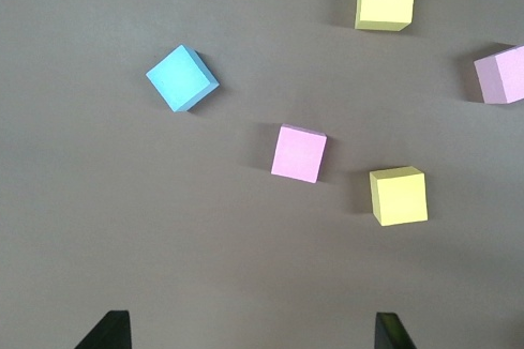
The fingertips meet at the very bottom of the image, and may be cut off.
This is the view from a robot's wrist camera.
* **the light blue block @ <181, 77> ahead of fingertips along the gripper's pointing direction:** 37.2 cm
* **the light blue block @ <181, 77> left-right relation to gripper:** Left
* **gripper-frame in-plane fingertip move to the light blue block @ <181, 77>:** Left: 11.2 cm, then up: 15.8 cm
